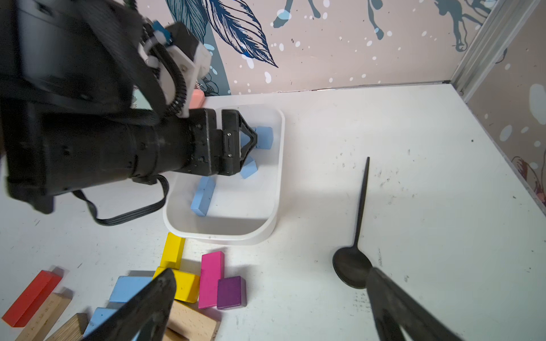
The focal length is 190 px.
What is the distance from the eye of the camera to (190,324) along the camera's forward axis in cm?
22.8

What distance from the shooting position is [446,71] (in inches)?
17.59

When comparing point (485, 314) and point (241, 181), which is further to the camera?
point (241, 181)

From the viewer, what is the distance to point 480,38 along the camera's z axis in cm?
38.7

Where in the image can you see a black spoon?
[351,268]

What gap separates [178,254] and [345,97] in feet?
1.465

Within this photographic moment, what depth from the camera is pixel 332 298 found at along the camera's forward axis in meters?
0.237

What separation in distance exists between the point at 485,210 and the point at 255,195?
0.336m

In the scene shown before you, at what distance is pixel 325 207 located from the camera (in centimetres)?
30.5

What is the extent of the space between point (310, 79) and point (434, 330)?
1.693ft

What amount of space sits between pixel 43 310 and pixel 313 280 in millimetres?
366

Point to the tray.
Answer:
(277, 176)

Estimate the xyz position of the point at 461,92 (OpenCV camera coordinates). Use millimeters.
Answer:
(445, -166, 447)

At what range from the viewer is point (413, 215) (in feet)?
0.918

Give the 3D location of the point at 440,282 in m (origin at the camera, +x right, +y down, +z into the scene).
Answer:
(0.205, 0.129, 0.232)

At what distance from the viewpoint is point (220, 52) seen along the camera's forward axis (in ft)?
1.572

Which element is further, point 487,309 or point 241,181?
point 241,181

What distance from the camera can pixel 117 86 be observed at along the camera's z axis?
118mm

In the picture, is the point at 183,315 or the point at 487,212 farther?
the point at 487,212
